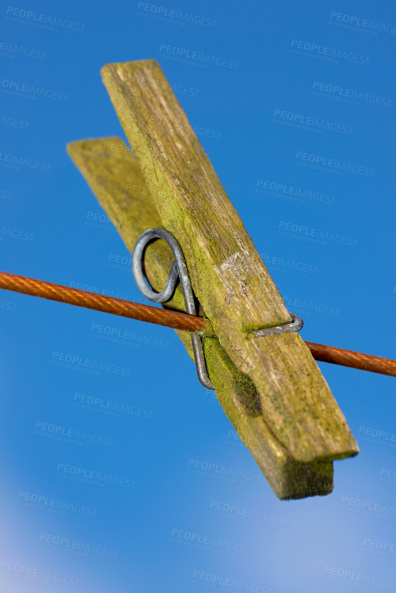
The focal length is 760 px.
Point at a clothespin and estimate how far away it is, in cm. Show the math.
Pixel: (219, 282)
Edges: (103, 69), (326, 493)
Size in the image = sqrt((326 - 103)^2 + (493 - 69)^2) = 479 px
Actual size: about 7.6 cm
Depth = focal length * actual size / size in the image = 760 * 7.6 / 479 = 12.1 cm
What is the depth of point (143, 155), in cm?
13.3
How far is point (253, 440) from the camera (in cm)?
11.1
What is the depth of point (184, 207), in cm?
12.5
